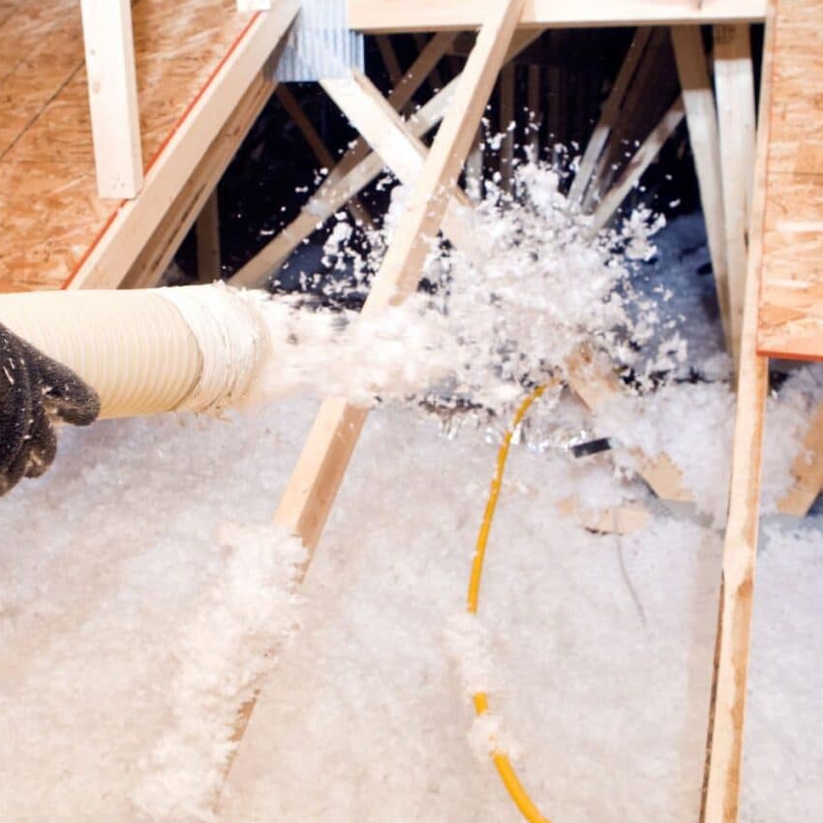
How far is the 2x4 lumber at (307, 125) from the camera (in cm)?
427.7
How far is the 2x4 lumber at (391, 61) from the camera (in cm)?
441.0
